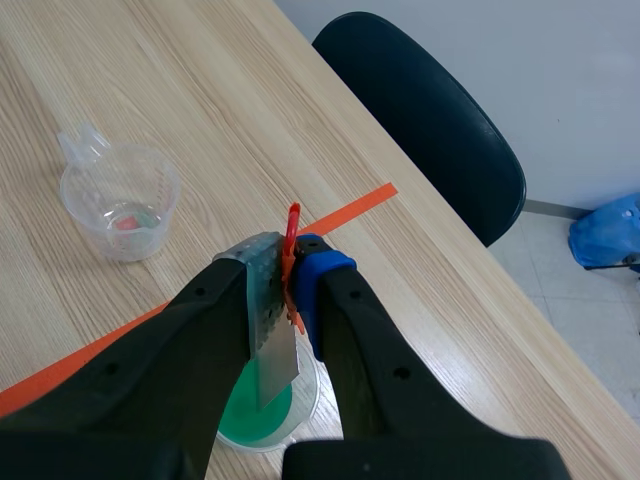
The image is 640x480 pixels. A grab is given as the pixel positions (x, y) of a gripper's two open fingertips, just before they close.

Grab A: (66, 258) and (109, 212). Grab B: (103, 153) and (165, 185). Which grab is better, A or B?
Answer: A

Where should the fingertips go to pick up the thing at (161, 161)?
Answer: [[39, 199], [114, 209]]

